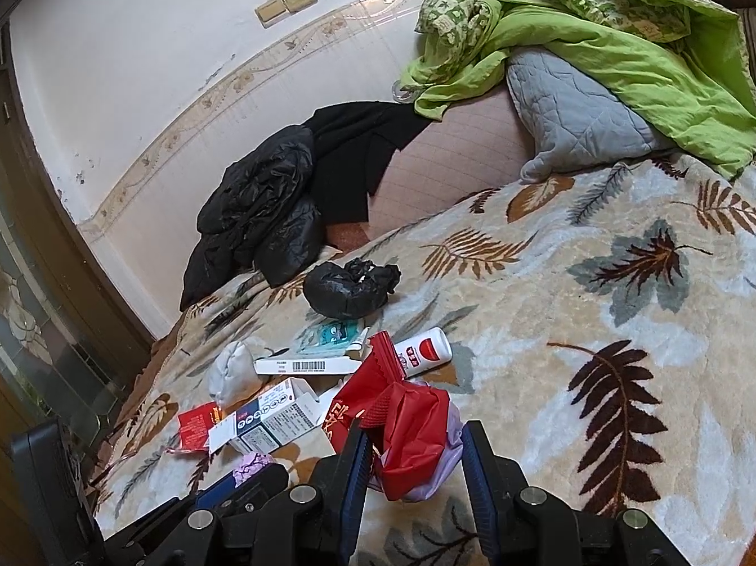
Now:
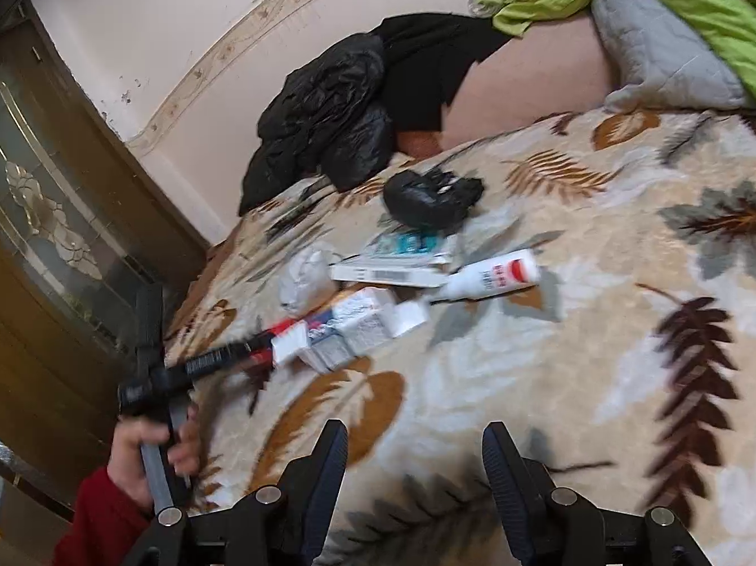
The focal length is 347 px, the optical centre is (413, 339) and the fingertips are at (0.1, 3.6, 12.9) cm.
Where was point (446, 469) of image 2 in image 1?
[370, 545]
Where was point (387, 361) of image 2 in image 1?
[311, 448]
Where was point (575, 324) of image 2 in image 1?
[488, 393]
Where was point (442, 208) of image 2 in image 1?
[359, 297]
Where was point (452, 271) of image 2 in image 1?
[365, 357]
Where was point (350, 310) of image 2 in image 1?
[273, 401]
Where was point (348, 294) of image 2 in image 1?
[272, 386]
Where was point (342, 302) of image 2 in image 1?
[266, 393]
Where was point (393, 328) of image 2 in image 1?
[315, 416]
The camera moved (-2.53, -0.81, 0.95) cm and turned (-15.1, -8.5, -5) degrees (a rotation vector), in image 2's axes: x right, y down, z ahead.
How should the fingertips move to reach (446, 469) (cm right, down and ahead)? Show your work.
Same point in image 1: (370, 545)
Lens distortion: too large to triangulate
Depth by eye ≈ 19.9 cm
Right of the camera ≈ 2.0 cm
Down from the camera ≈ 7.9 cm
Offset = (right, down, depth) - fingertips = (2.0, 7.9, 19.9) - (0.1, 3.6, 12.9) = (1.9, 4.3, 7.0) cm
Between the fingers? no
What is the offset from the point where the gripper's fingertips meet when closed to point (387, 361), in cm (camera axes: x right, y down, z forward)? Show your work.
Same point in image 1: (311, 448)
Lens distortion: too large to triangulate
Depth by eye ≈ 28.6 cm
Right of the camera = (x - centre x) · depth / focal length = (387 - 413) · 28.6 / 347 = -2.1 cm
Down from the camera = (y - centre y) · depth / focal length = (361 - 339) · 28.6 / 347 = 1.8 cm
Offset = (right, down, depth) - fingertips = (-2.1, 1.8, 28.6) - (0.1, 3.6, 12.9) = (-2.2, -1.8, 15.7) cm
Between the fingers? no
